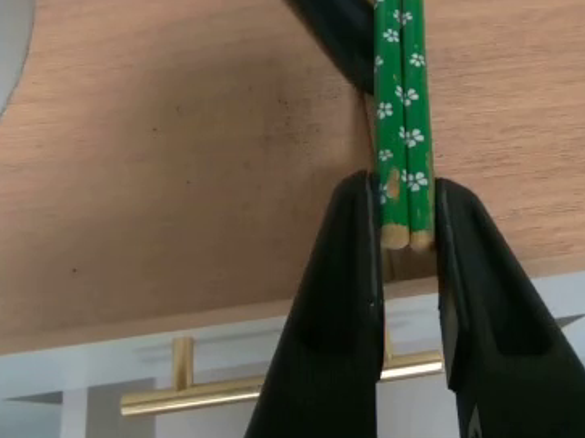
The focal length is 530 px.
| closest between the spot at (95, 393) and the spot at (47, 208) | The spot at (47, 208) |
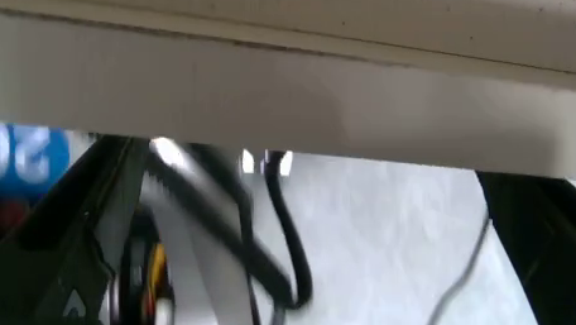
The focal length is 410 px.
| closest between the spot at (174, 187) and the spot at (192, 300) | The spot at (174, 187) |
